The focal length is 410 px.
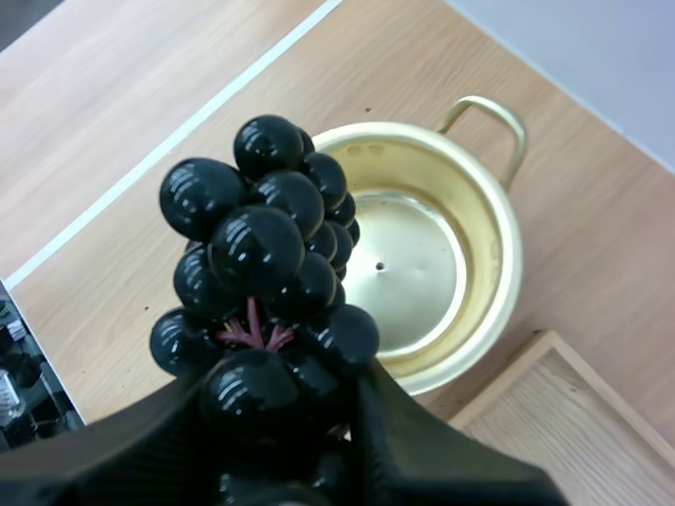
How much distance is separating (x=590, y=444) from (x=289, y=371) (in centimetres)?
24.7

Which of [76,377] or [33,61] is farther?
[33,61]

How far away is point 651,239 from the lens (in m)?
0.282

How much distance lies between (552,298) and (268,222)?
0.255 meters

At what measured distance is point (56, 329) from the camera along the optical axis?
336mm

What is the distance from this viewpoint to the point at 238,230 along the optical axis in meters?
0.090

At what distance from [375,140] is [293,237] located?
17.6 cm

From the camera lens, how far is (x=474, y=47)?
1.109ft

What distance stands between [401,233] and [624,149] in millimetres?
177

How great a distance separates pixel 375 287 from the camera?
0.301 metres

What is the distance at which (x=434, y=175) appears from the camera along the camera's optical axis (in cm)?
25.4

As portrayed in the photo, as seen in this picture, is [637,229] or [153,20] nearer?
[637,229]

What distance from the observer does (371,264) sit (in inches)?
12.10

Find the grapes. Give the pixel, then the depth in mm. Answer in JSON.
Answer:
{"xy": [258, 265], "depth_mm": 91}

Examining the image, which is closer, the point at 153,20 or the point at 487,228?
the point at 487,228

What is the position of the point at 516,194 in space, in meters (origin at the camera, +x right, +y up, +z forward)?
(0.132, 0.047, 0.305)

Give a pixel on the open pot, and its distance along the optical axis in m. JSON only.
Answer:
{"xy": [487, 248], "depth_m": 0.232}

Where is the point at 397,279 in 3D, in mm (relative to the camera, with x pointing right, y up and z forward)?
(42, -17, 299)

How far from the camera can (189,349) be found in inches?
4.33
